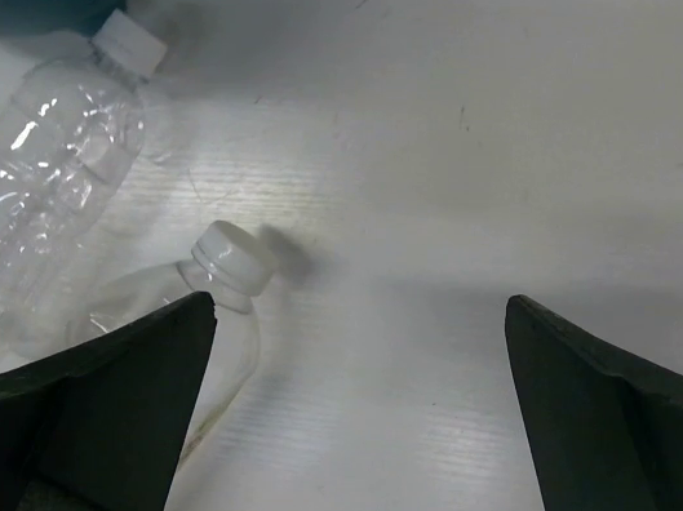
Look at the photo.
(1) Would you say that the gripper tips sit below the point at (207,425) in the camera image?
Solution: no
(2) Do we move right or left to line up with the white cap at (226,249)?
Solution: left
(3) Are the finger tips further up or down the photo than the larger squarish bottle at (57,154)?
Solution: down
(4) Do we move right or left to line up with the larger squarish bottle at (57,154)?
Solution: left
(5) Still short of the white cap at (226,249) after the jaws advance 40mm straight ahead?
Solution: yes
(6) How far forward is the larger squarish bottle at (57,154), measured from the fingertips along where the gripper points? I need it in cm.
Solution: about 14.9cm
